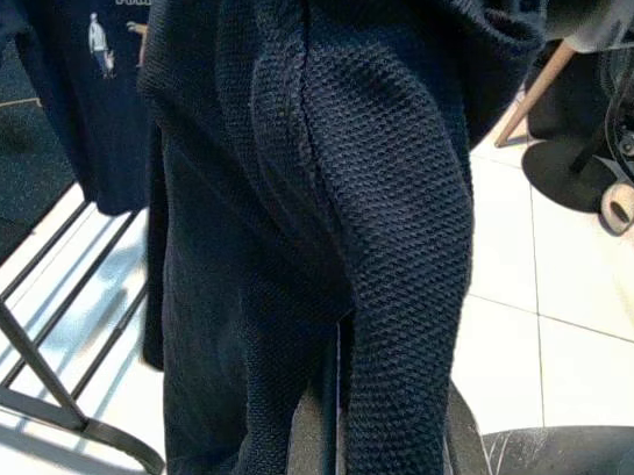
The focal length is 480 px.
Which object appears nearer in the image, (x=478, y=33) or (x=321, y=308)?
(x=478, y=33)

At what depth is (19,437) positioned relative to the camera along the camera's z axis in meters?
0.766

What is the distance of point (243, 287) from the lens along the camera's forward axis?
10.3cm

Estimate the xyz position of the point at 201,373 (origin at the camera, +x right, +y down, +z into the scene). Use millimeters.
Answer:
(-36, 42, 147)

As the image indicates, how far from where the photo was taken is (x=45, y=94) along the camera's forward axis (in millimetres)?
560

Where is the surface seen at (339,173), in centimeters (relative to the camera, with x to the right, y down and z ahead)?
(0.3, -0.8, 5.9)

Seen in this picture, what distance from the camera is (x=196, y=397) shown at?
0.157 m

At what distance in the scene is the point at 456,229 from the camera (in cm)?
5.8

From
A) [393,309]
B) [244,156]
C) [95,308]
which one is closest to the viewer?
[393,309]

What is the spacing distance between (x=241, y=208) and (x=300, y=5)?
0.043 metres

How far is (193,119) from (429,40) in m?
0.054

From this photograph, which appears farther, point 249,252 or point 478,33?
point 249,252

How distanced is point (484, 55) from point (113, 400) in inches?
35.17

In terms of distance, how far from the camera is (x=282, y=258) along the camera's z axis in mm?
95

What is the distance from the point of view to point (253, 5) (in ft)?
0.232

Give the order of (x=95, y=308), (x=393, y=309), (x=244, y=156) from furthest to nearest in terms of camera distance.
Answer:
(x=95, y=308)
(x=244, y=156)
(x=393, y=309)

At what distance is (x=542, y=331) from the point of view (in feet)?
3.253

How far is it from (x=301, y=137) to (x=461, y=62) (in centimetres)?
2.4

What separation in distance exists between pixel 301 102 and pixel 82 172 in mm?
657

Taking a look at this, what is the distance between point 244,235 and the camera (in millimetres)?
102

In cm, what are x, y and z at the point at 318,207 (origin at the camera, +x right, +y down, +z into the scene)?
(0.0, -0.4, 6.2)

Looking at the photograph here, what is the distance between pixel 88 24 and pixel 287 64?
55.8 cm

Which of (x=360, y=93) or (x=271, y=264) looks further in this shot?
(x=271, y=264)
